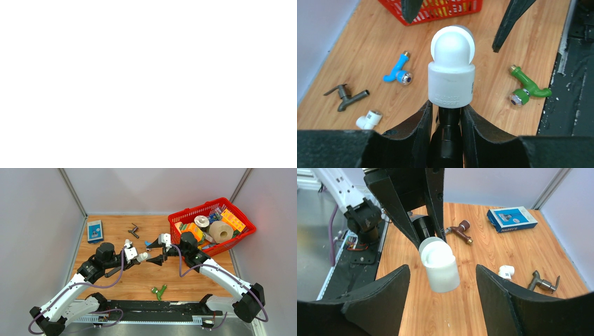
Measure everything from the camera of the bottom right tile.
Q1. Camera-to-brown-handled tap @ 460,231 range in meters?
A1. Approximately 0.570 meters

Q2. Does reaching the brown-handled tap @ 460,231 mean moving the hand left or right?
A2. Right

